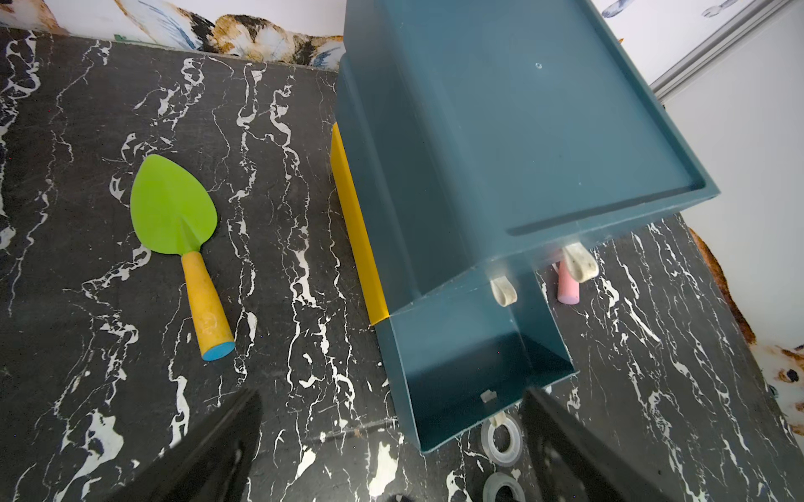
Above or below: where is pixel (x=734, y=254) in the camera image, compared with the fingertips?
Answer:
Above.
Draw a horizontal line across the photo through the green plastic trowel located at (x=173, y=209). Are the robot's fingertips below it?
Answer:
Yes.
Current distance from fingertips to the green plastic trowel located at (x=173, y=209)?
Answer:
31.1 cm.
